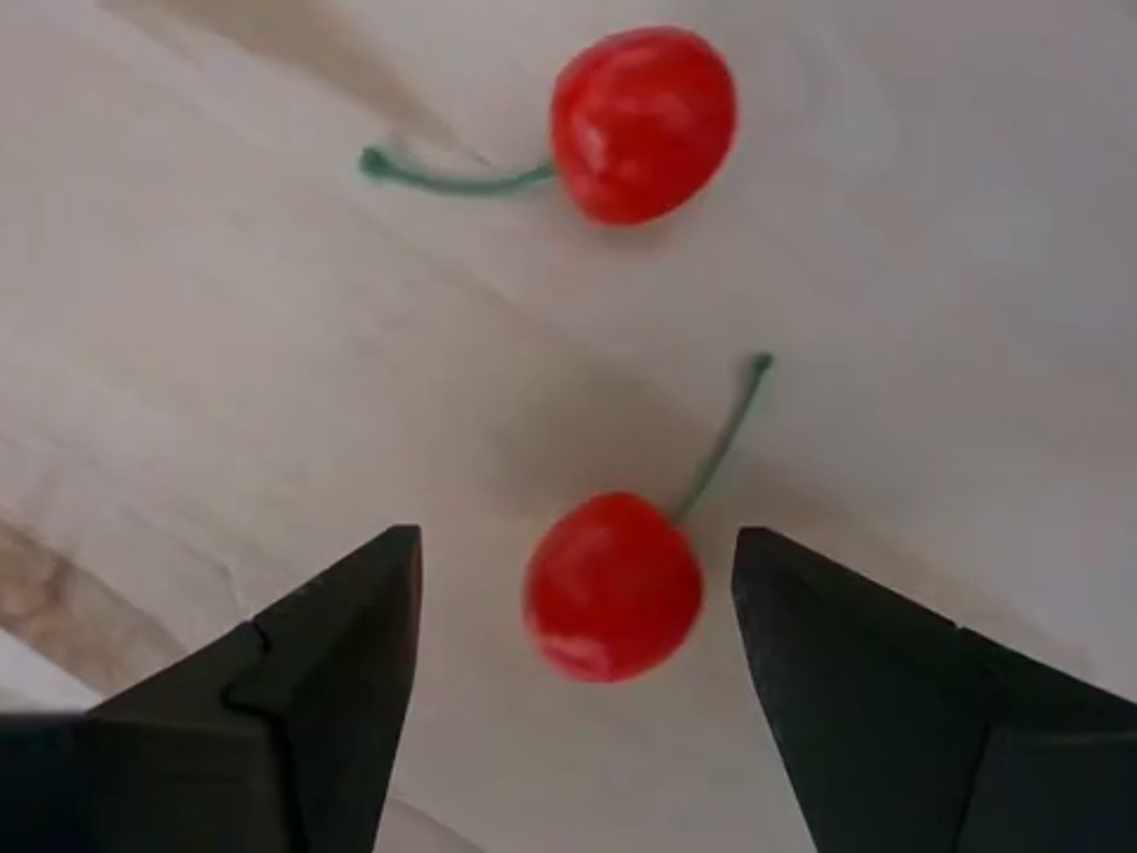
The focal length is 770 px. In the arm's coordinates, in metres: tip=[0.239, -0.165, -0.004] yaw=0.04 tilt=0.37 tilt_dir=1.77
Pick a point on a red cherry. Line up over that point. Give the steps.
Red cherry: at (617, 579)
Spot straight below the gripper: (595, 568)
Gap right in the picture ≈ 0.002 m
Gap up in the picture ≈ 0.000 m
Picture right, in the arm's axes = (cos(yaw), sin(yaw)) = (cos(0.04), sin(0.04)) = (0.999, 0.040)
Picture up, in the arm's axes = (-sin(yaw), cos(yaw)) = (-0.040, 0.999)
Move = gap right × picture right + gap up × picture up = 0.002 × (0.999, 0.040) + 0.000 × (-0.040, 0.999) = (0.002, 0.000) m
Goal = tip + move = (0.239, -0.165) + (0.002, 0.000) = (0.241, -0.165) m
Distance to move = √(0.002² + 0.000²) = 0.002 m
Already lined up (within 0.02 m)? 0.002 < 0.02, so yes
